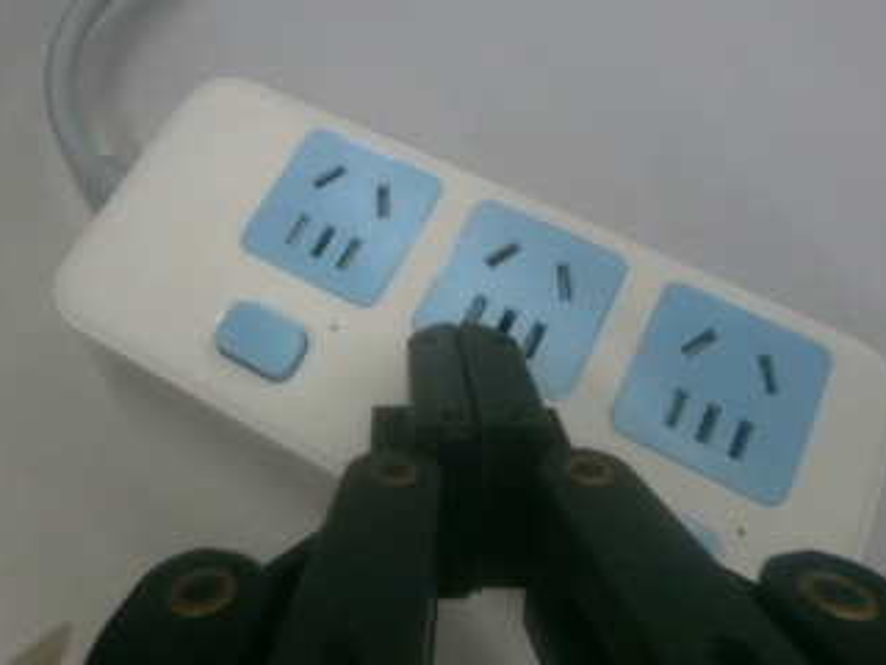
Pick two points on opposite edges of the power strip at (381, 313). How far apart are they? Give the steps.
True size ≈ 16.4 cm
Edge pixels: (112, 200), (868, 517)
Size in the image = √((868 − 112)² + (517 − 200)²) = 820 px
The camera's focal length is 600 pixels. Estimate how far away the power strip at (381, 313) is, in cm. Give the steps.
Distance from the camera = focal length × true size / size in the image = 600 × 16.4 / 820 = 12.0 cm
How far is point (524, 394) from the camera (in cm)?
8.1
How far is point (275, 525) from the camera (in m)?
0.139
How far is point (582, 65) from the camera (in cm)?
17.5
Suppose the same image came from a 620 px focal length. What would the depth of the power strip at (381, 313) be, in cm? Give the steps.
Distance from the camera = focal length × true size / size in the image = 620 × 16.4 / 820 = 12.4 cm
